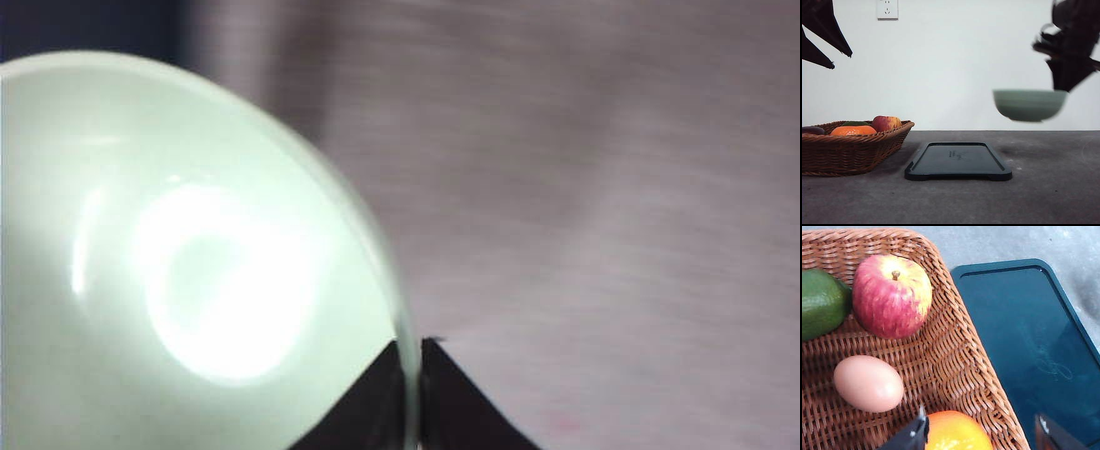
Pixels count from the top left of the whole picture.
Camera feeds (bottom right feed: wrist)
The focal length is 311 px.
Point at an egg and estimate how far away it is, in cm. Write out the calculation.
Pixel: (868, 384)
Opposite edges: (868, 356), (868, 411)
Apparent size = 411 - 356 = 55 px
Physical size ≈ 4.7 cm
Depth = focal length * physical size / apparent size = 311 * 4.7 / 55 = 26.6 cm
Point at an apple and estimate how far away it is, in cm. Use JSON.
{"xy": [891, 295], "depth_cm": 26.3}
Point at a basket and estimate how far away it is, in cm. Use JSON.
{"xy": [961, 356], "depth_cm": 29.7}
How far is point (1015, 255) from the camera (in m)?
0.46
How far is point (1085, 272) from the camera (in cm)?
50.1
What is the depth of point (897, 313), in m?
0.27
